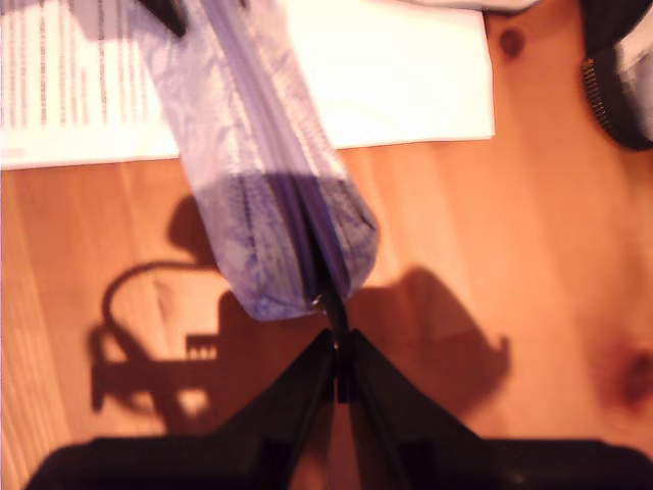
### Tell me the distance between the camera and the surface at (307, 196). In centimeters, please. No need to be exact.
12

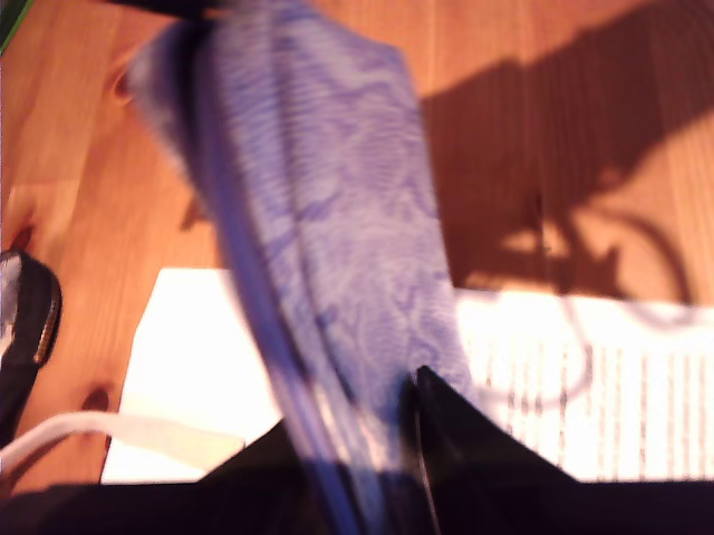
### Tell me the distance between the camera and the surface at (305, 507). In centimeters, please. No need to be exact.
9

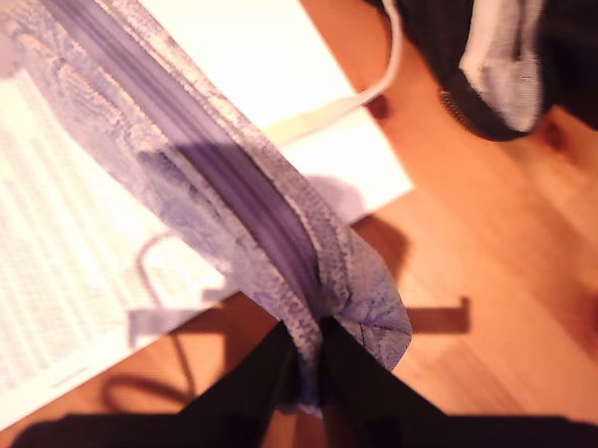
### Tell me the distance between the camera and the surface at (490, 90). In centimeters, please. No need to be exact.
26

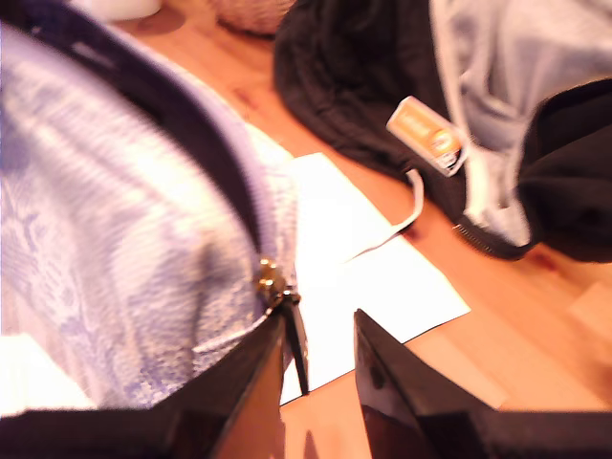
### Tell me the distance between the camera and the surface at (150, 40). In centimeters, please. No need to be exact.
58

